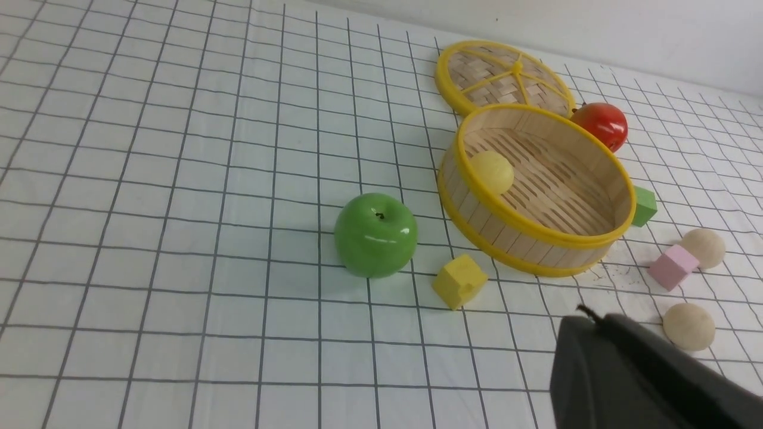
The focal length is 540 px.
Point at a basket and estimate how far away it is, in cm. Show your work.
Pixel: (536, 235)
Opposite edges: (454, 140), (615, 241)
Span in the image = sqrt((615 - 454)^2 + (241 - 140)^2) = 190 px
True span: about 20.1 cm
Depth = focal length * true span / span in the image = 540 * 20.1 / 190 = 57.1 cm
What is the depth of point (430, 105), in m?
0.74
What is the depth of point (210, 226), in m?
0.52
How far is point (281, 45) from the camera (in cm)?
74.6
